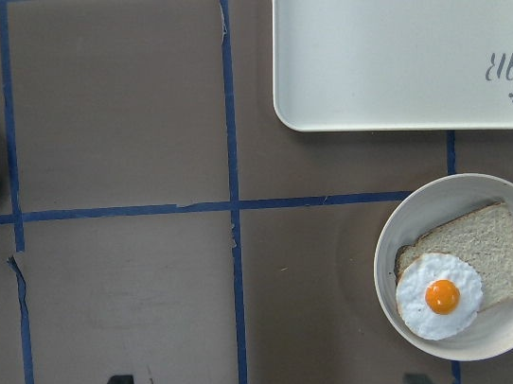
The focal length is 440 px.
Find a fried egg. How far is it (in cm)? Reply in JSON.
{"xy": [439, 288], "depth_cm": 45.7}
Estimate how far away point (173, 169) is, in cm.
48.6
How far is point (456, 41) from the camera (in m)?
0.476
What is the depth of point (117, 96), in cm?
48.2
